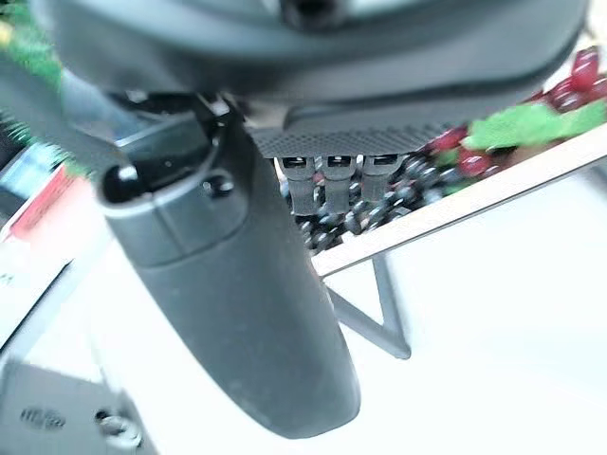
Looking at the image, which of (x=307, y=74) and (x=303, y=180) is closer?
(x=307, y=74)

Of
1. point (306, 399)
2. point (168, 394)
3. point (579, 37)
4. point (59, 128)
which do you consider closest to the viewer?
point (579, 37)

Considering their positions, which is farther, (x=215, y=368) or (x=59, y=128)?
(x=59, y=128)

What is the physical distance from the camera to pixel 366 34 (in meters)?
0.041

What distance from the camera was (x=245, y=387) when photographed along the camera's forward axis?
0.218ft

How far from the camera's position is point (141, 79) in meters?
0.045

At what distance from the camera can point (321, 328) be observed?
6.9 cm

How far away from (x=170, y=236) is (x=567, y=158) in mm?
193

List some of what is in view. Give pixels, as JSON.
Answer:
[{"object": "black grapes", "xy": [380, 203]}]

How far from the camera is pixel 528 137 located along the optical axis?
16.0 centimetres

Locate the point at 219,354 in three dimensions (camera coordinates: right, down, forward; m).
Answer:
(-0.018, 0.026, 0.061)

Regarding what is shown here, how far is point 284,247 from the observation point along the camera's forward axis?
0.199 feet

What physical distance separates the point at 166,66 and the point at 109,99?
0.50 inches

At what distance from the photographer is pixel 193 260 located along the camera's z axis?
0.168 feet

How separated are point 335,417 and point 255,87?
0.082 meters

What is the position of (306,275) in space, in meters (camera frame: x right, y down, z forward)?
(0.001, 0.010, 0.066)

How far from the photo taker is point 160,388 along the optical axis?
1.025 m

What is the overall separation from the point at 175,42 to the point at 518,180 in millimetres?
188
